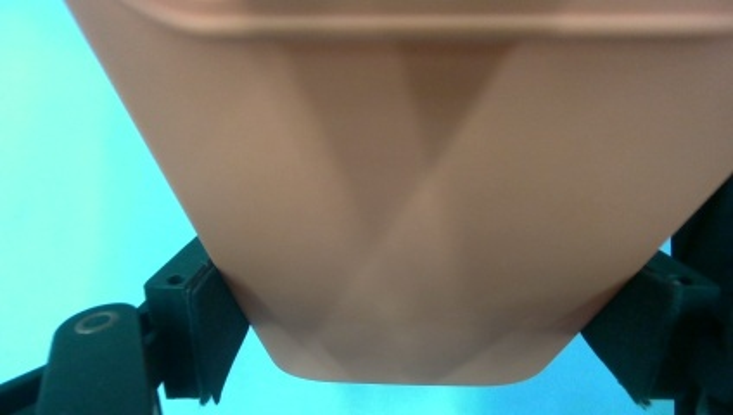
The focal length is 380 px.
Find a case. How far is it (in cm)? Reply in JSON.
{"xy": [415, 189], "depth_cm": 4.7}
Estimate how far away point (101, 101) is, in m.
0.177
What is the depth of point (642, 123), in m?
0.038
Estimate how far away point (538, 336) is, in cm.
8.0
